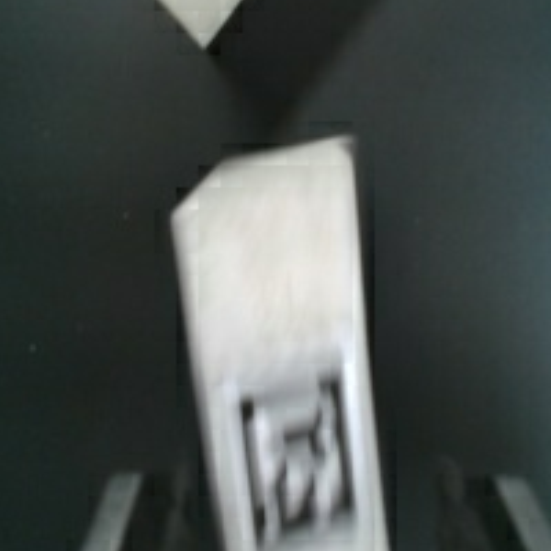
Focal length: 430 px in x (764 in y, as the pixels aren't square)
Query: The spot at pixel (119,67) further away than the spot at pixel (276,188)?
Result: yes
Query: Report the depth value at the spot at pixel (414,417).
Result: 11.3 cm
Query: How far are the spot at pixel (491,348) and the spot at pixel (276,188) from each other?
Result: 6.0 cm
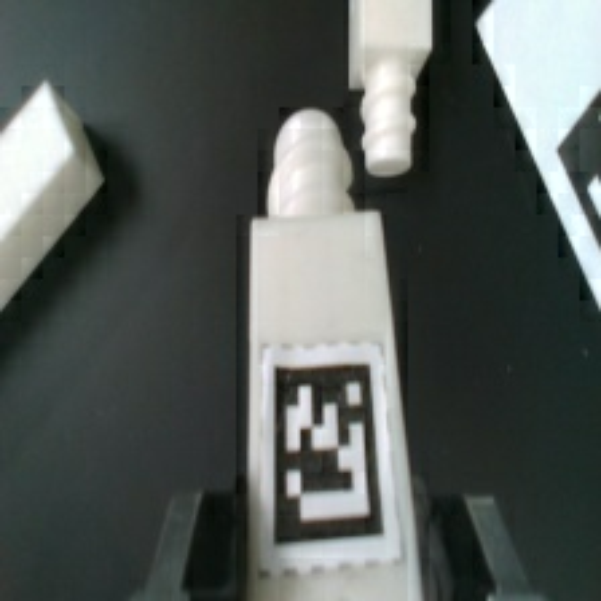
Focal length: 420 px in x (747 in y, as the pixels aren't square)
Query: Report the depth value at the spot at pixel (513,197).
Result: 20.9 cm
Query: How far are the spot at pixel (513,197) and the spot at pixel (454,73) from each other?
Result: 4.5 cm
